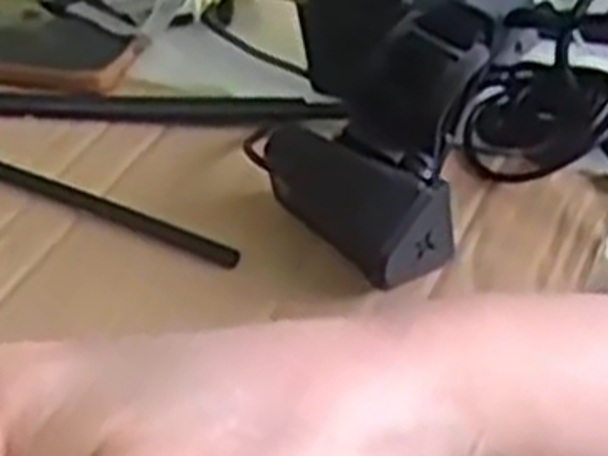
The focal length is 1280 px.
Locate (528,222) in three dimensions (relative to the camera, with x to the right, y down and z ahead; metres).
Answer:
(0.081, -0.002, 0.470)

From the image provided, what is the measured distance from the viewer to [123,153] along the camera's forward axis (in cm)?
52.9

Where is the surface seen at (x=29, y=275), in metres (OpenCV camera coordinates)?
(-0.101, 0.018, 0.465)

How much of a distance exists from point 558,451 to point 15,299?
25.7 centimetres

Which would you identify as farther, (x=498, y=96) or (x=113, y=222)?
(x=498, y=96)

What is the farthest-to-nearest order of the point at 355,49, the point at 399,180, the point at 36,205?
the point at 355,49 → the point at 36,205 → the point at 399,180

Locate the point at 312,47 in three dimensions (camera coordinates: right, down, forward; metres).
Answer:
(0.004, -0.079, 0.561)

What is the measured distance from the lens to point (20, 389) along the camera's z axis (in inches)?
8.18

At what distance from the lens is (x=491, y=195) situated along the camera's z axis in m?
0.488

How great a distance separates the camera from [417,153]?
1.467 ft

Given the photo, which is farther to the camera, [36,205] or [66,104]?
[66,104]

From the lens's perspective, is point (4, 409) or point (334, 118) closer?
point (4, 409)

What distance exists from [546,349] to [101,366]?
0.089 m

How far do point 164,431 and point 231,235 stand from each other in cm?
27.5

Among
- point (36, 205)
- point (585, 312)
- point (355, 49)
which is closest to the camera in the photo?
point (585, 312)

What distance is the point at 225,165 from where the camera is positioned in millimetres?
502

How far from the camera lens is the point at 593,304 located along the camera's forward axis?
0.268 m

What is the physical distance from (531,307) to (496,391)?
27mm

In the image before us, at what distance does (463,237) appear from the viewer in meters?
0.465

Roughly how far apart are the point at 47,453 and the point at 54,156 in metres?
0.336

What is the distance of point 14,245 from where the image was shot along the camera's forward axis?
0.475 metres

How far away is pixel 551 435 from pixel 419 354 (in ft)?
0.104

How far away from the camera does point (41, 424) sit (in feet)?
0.678
